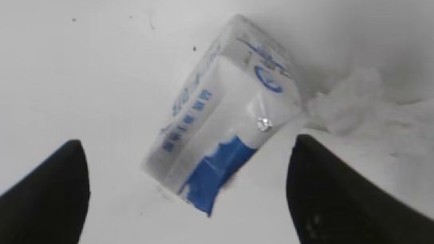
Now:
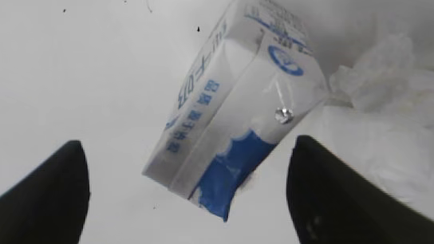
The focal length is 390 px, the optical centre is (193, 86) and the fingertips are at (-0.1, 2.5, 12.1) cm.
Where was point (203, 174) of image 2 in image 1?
[192, 172]
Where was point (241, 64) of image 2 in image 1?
[231, 78]
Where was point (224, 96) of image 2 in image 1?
[215, 104]
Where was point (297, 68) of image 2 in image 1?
[277, 86]
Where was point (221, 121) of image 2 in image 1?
[211, 126]
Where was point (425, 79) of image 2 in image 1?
[392, 111]
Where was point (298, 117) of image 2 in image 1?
[276, 127]
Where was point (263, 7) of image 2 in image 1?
[253, 34]
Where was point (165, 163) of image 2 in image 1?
[160, 160]
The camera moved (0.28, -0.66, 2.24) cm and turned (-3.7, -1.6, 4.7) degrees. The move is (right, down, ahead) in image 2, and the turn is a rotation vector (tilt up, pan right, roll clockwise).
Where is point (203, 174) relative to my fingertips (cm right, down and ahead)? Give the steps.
Match in image 1: (192, 172)
Lens distortion: small
With the camera's turn undone = (192, 172) rotated by (3.7, 1.6, -4.7) degrees = (209, 145)
Shift in y = 145 − 174 = -29 px
Pixels from centre = 145 − 86 = 59 px
Depth = (focal length × move down − pixels from centre × move ahead) ÷ shift = (390 × (-0.66) − 59 × 2.24) ÷ (-29) = (-257.4 − 132.16) ÷ (-29) = -389.56 ÷ (-29) = 13.4 cm
Right of the camera = (x − centre x) × depth ÷ focal length = (203 − 193) × 13.4 ÷ 390 = 0.3 cm
Down from the camera = (y − centre y) × depth ÷ focal length = (174 − 86) × 13.4 ÷ 390 = 3.0 cm
Offset = (right, down, depth) − fingertips = (0.3, 3.0, 13.4) − (-0.1, 2.5, 12.1) = (0.4, 0.5, 1.3) cm
Between the fingers? maybe
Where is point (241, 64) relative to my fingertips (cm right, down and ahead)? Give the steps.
Match in image 1: (231, 78)
Lens distortion: small
With the camera's turn undone = (231, 78) rotated by (3.7, 1.6, -4.7) degrees = (240, 49)
Shift in y = 49 − 64 = -15 px
Pixels from centre = 49 − 86 = -37 px
Depth = (focal length × move down − pixels from centre × move ahead) ÷ shift = (390 × (-0.66) − (-37) × 2.24) ÷ (-15) = (-257.4 − (-82.88)) ÷ (-15) = -174.52 ÷ (-15) = 11.6 cm
Right of the camera = (x − centre x) × depth ÷ focal length = (241 − 193) × 11.6 ÷ 390 = 1.4 cm
Down from the camera = (y − centre y) × depth ÷ focal length = (64 − 86) × 11.6 ÷ 390 = -0.7 cm
Offset = (right, down, depth) − fingertips = (1.4, -0.7, 11.6) − (-0.1, 2.5, 12.1) = (1.5, -3.2, -0.5) cm
Between the fingers? no
